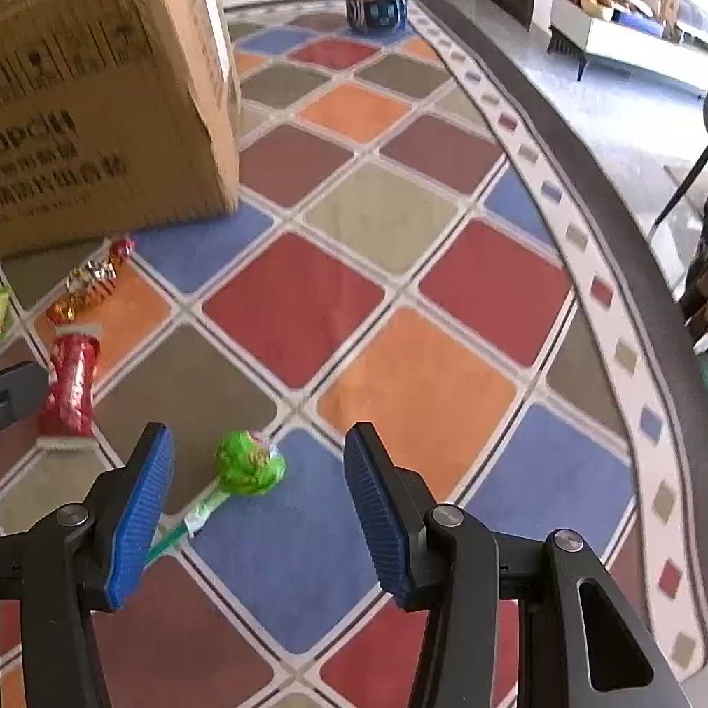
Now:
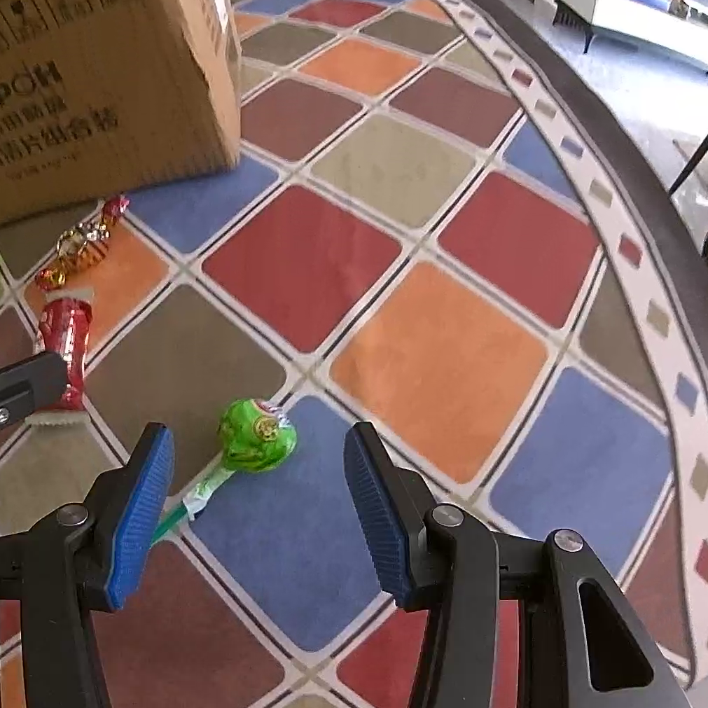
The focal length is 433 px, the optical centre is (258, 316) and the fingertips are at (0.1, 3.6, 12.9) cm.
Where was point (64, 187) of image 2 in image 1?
[73, 225]
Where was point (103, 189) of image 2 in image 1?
[109, 228]
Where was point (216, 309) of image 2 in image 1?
[215, 347]
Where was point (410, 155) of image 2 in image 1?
[396, 203]
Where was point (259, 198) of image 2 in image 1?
[255, 243]
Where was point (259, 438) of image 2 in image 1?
[253, 466]
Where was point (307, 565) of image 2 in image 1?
[294, 578]
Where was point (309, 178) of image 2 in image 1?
[302, 225]
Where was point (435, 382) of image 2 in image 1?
[413, 417]
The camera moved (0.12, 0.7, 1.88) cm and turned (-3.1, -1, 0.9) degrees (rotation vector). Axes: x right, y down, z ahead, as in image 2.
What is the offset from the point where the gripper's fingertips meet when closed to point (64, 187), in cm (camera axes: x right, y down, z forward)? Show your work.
Same point in image 1: (73, 225)
Lens distortion: too large to triangulate
Depth by eye ≈ 22.0 cm
Right of the camera ≈ -11.0 cm
Down from the camera ≈ -7.3 cm
From the fingertips = (right, down, depth) - fingertips = (-11.0, -7.3, 22.0) - (0.1, 3.6, 12.9) = (-11.1, -10.9, 9.1) cm
Is that point where the fingertips would close? no
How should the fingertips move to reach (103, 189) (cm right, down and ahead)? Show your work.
Same point in image 1: (109, 228)
Lens distortion: too large to triangulate
Depth by eye ≈ 22.5 cm
Right of the camera ≈ -8.7 cm
Down from the camera ≈ -7.2 cm
From the fingertips = (right, down, depth) - fingertips = (-8.7, -7.2, 22.5) - (0.1, 3.6, 12.9) = (-8.8, -10.8, 9.6) cm
Is that point where the fingertips would close? no
